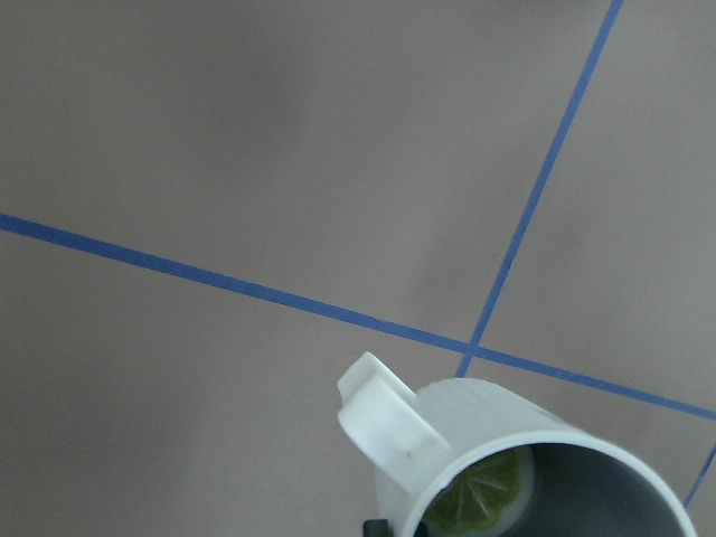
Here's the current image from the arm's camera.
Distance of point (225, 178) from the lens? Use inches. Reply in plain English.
The range from the camera to point (225, 178) is 13.8 inches.
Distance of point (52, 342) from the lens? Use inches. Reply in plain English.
The range from the camera to point (52, 342) is 13.5 inches.
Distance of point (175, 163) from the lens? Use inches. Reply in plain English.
The range from the camera to point (175, 163) is 13.3 inches.
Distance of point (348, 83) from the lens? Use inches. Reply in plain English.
The range from the camera to point (348, 83) is 14.2 inches.
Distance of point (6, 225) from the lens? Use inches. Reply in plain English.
The range from the camera to point (6, 225) is 12.5 inches.
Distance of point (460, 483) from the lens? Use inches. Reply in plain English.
The range from the camera to point (460, 483) is 8.2 inches.
